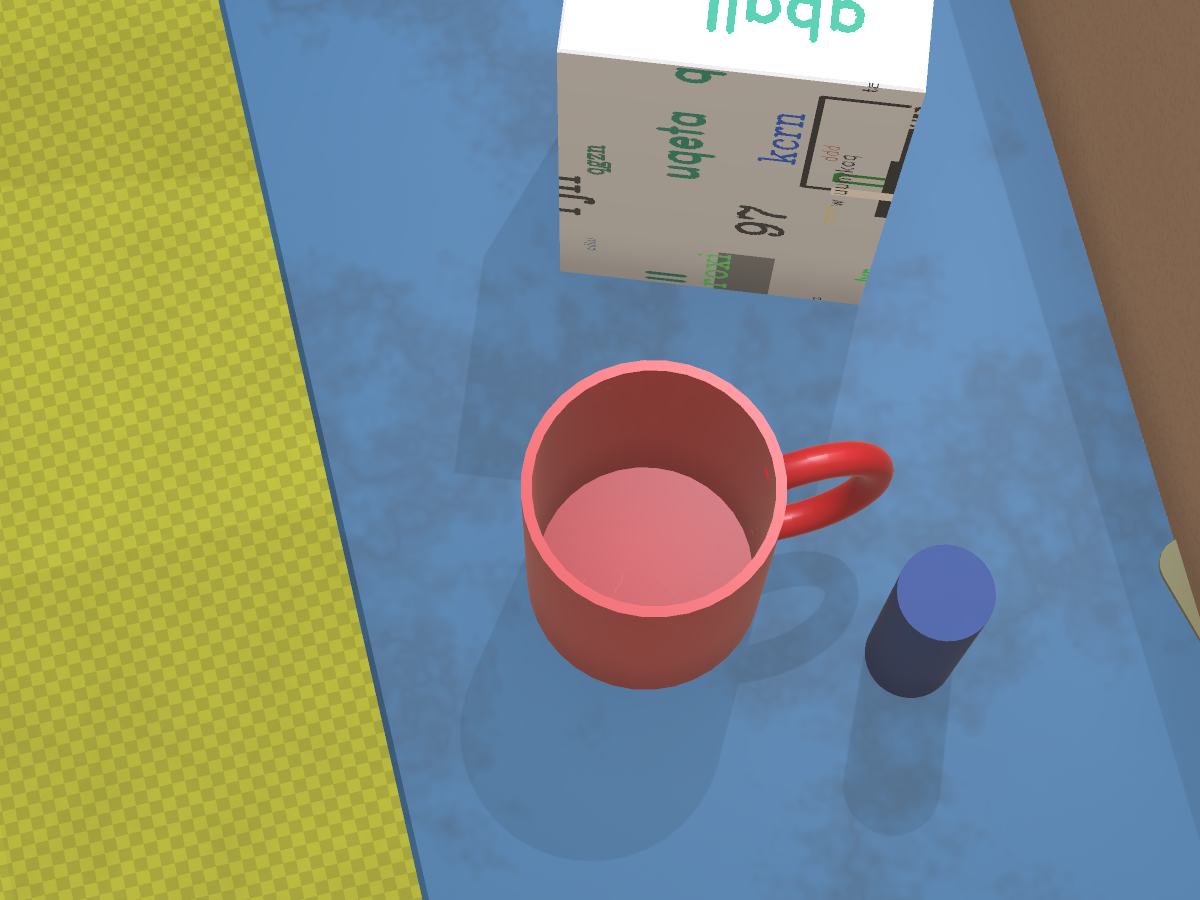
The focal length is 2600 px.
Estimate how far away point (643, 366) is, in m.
0.72
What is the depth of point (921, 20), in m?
0.68
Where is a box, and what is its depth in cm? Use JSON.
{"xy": [735, 139], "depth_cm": 71.4}
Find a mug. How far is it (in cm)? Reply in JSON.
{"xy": [667, 518], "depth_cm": 80.5}
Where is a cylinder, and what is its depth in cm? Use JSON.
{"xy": [929, 620], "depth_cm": 71.6}
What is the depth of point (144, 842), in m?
1.60
